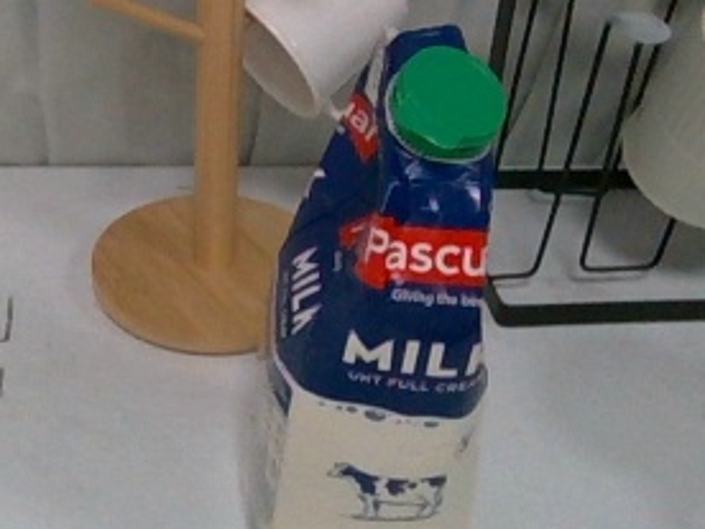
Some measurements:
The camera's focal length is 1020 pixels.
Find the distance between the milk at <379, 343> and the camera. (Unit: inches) 11.6 in
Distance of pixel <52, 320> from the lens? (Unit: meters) 0.496 m
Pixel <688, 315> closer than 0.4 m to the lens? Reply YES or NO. NO
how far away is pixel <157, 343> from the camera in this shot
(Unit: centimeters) 48.7 cm
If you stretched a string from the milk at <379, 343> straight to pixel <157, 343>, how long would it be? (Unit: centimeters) 21.6 cm
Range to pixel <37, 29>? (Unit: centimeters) 53.2 cm
